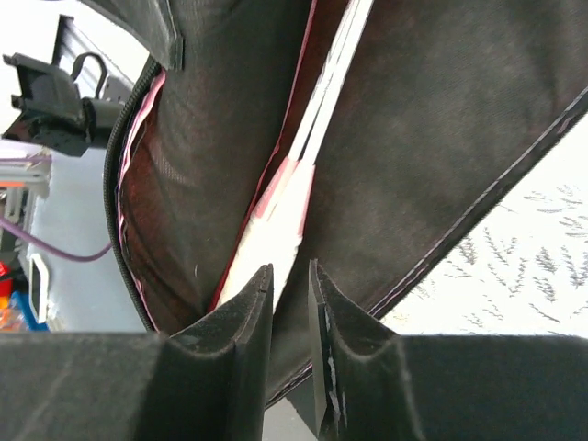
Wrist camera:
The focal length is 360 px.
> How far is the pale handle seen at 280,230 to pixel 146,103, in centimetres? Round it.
10
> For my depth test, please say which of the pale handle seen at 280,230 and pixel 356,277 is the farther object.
pixel 356,277
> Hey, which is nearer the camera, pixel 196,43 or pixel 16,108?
pixel 196,43
